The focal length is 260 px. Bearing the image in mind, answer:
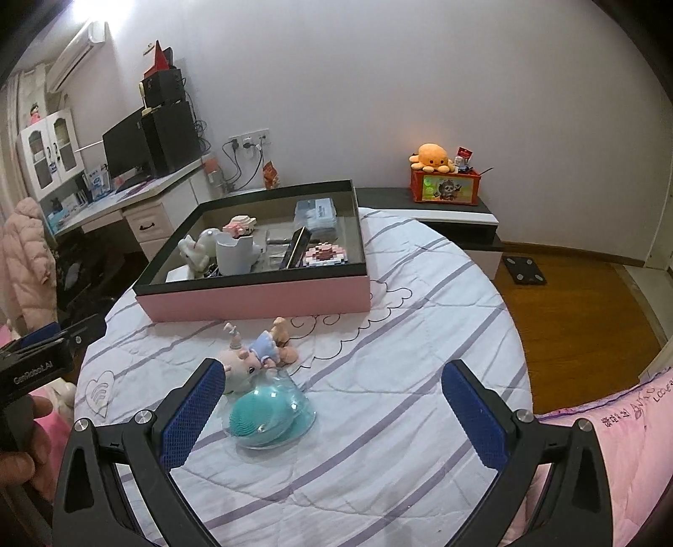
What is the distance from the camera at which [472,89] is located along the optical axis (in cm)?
85.6

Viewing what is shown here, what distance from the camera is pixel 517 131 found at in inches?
36.69

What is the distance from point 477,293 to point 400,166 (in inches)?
46.37

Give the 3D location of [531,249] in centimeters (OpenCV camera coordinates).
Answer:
(136.2, -26.8, 137.5)

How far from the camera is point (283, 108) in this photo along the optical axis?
1.073 m

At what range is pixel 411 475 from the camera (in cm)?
13.7

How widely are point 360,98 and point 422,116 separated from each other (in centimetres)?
31.8

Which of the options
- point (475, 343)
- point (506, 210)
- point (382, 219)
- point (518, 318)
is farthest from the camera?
point (506, 210)

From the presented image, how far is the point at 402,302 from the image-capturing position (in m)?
0.262

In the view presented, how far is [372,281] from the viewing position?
11.49 inches

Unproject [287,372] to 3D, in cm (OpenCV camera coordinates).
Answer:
(-3.7, 6.8, 20.3)

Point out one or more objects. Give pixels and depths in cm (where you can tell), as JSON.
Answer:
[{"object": "small doll", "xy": [256, 357], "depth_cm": 21.0}, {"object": "orange plush", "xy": [433, 156], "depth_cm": 97.8}, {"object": "pink block flower", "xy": [325, 254], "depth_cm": 29.7}, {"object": "clear shell", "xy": [268, 410]}, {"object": "white cup", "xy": [234, 254], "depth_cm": 29.2}, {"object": "pink bed cover", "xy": [610, 441]}]

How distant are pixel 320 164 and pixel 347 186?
39.56 inches

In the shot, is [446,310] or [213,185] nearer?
[446,310]

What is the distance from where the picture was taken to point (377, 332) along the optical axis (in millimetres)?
238

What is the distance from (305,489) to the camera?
0.138m

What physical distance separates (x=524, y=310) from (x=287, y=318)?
1.304 m

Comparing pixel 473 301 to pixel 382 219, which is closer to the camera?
pixel 473 301
